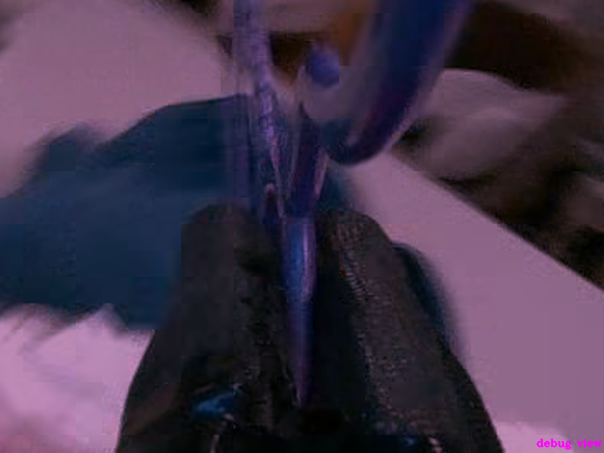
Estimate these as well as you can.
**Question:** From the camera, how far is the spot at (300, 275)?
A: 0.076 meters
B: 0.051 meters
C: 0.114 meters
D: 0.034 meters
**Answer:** A: 0.076 meters

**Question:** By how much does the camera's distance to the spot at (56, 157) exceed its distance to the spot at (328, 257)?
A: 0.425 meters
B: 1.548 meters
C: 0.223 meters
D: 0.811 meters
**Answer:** A: 0.425 meters

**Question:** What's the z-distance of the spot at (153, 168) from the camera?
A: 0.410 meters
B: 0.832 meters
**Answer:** A: 0.410 meters

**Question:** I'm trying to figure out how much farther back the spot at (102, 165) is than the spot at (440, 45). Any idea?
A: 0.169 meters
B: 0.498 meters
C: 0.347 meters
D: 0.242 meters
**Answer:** C: 0.347 meters

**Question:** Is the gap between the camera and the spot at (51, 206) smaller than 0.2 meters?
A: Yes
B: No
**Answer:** B: No

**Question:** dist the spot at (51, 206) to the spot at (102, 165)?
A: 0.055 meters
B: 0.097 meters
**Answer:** A: 0.055 meters

